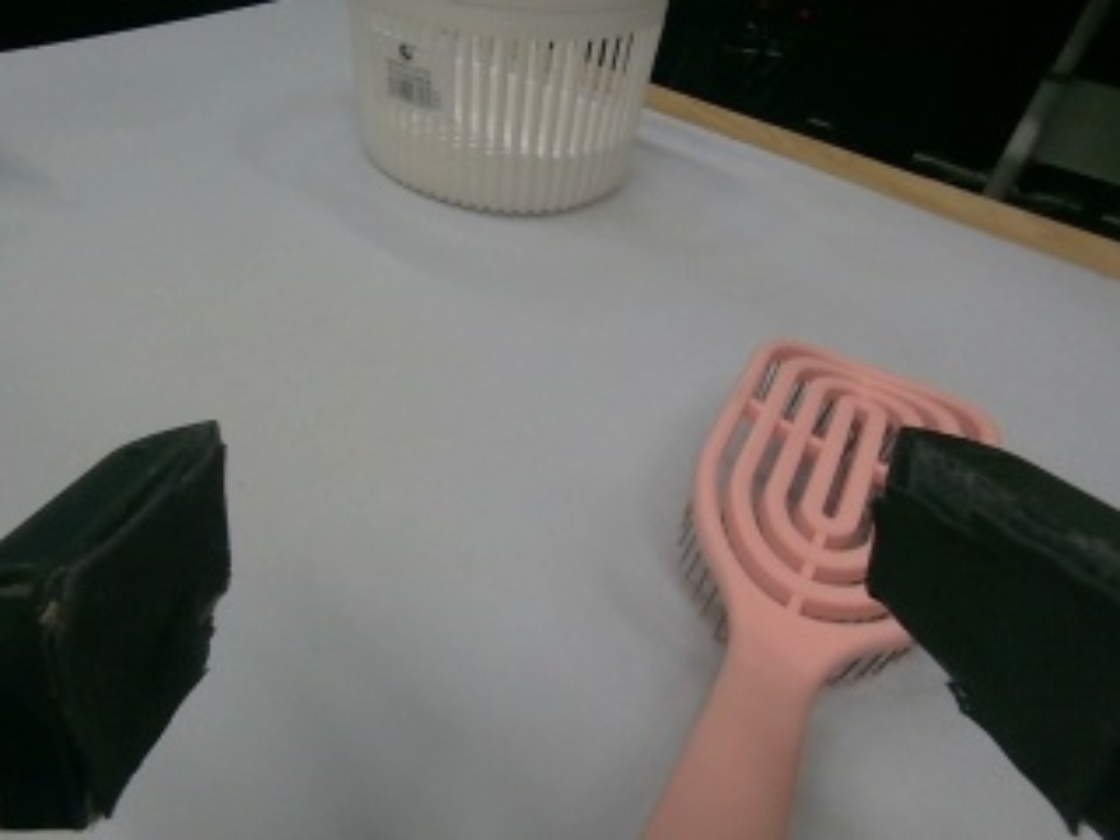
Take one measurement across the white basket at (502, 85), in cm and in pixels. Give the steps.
Actual size ≈ 13.4 cm
Edges: (362, 106), (638, 106)
Size in pixels = 638 − 362 = 276 px
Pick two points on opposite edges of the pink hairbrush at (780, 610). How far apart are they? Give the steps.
Actual size ≈ 5.7 cm
Edges: (688, 571), (891, 657)
Size in pixels = √((891 − 688)² + (657 − 571)²) = 220 px
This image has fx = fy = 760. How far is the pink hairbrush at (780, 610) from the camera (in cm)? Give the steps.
Distance from the camera = focal length × actual size ÷ size in pixels = 760 × 5.7 ÷ 220 = 19.7 cm
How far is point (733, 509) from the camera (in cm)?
19.7
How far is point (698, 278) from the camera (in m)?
0.34
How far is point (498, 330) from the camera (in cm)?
30.3
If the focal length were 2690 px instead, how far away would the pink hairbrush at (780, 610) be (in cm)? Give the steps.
Distance from the camera = focal length × actual size ÷ size in pixels = 2690 × 5.7 ÷ 220 = 69.7 cm
